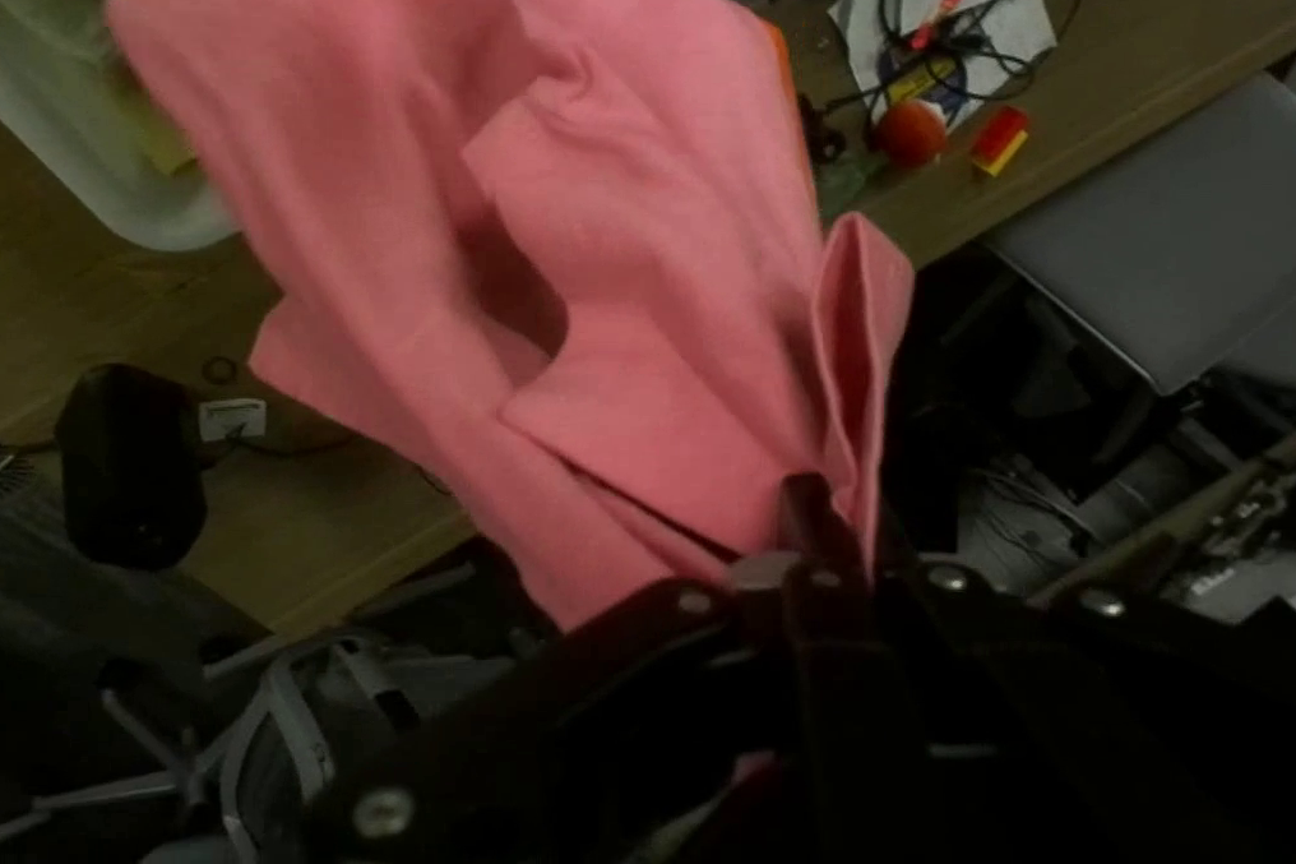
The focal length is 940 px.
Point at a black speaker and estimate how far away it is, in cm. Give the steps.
Position in the image: (129, 467)
Opposite edges: (120, 364), (142, 571)
Apparent size = √((142 - 120)² + (571 - 364)²) = 208 px
Actual size ≈ 19.9 cm
Depth = focal length × actual size / apparent size = 940 × 19.9 / 208 = 89.9 cm
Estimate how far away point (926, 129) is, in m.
1.069
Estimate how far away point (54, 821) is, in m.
2.403
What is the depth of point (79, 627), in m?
2.161
